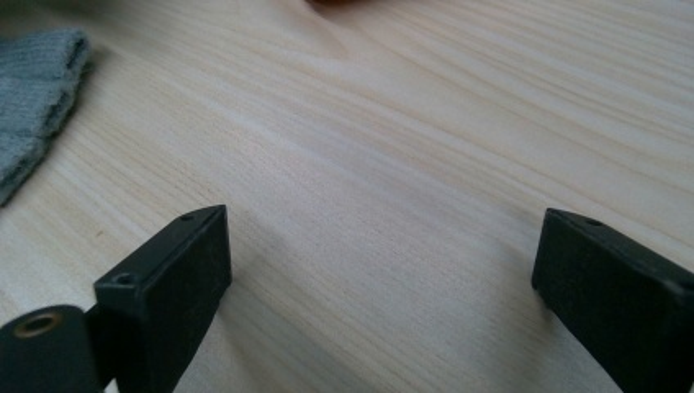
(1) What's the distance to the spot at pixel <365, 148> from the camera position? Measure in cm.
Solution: About 12cm.
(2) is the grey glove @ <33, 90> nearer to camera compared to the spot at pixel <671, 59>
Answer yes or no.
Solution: Yes
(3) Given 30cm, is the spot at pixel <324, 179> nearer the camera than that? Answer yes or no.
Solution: Yes
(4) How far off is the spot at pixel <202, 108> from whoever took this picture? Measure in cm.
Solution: The camera is 13cm from the spot at pixel <202, 108>.
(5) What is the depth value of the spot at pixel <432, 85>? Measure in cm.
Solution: It's about 14cm away.
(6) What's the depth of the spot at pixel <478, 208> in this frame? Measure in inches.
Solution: Maybe 4in.
